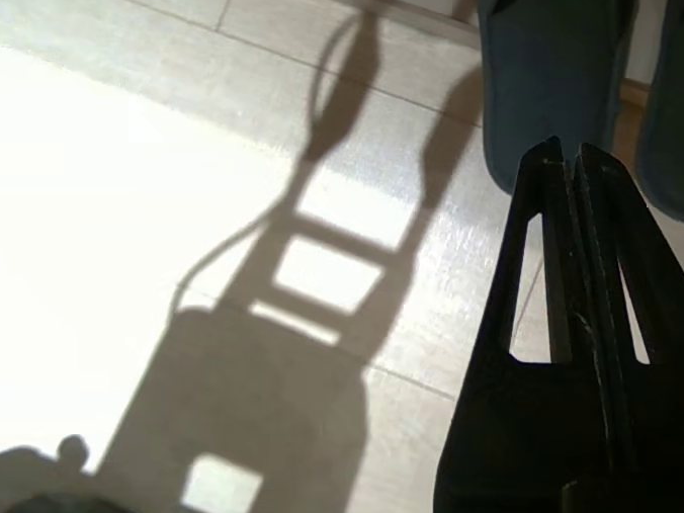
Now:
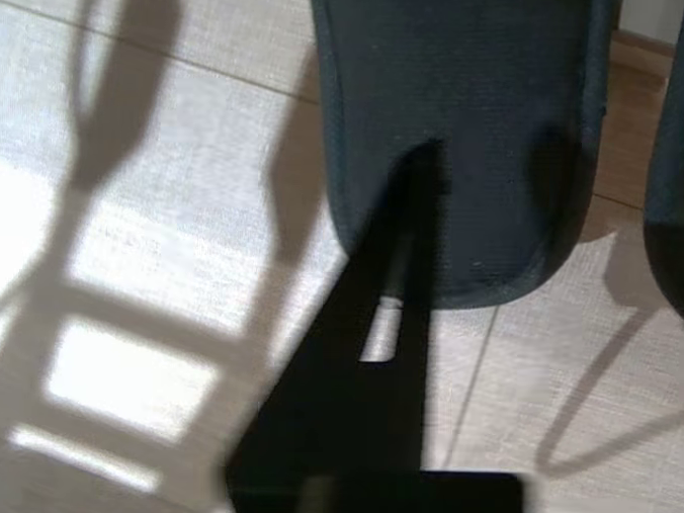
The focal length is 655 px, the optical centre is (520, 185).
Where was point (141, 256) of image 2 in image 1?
[341, 200]
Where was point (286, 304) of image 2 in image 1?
[426, 232]
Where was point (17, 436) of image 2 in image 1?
[253, 308]
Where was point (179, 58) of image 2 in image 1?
[376, 88]
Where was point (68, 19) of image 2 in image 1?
[312, 64]
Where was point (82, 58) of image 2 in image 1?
[318, 86]
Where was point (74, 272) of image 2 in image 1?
[300, 209]
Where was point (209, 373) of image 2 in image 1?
[376, 272]
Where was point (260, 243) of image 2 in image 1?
[413, 195]
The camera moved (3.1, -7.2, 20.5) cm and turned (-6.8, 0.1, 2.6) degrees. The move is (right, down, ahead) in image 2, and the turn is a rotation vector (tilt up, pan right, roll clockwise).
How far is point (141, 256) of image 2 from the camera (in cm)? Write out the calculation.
In image 1: (341, 200)
Lens distortion: small
Without the rotation = (341, 200) rotated by (6.8, -0.1, -2.6) degrees = (338, 130)
Parallax in x = 338 − 141 = 197 px
Pixels from centre = 338 − 520 = -182 px
Depth = (focal length × move right − pixels from centre × move ahead) / parallax = (655 × 3.1 − (-182) × 20.5) / 197 = (2030.5 − (-3731)) / 197 = 5761.5 / 197 = 29.2 cm
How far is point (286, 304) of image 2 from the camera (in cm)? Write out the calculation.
In image 1: (426, 232)
Lens distortion: small
Without the rotation = (426, 232) rotated by (6.8, -0.1, -2.6) degrees = (425, 158)
Parallax in y = 158 − 304 = -146 px
Pixels from centre = 158 − 185 = -27 px
Depth = (focal length × move down − pixels from centre × move ahead) / parallax = (655 × (-7.2) − (-27) × 20.5) / (-146) = (-4716 − (-553.5)) / (-146) = -4162.5 / (-146) = 28.5 cm
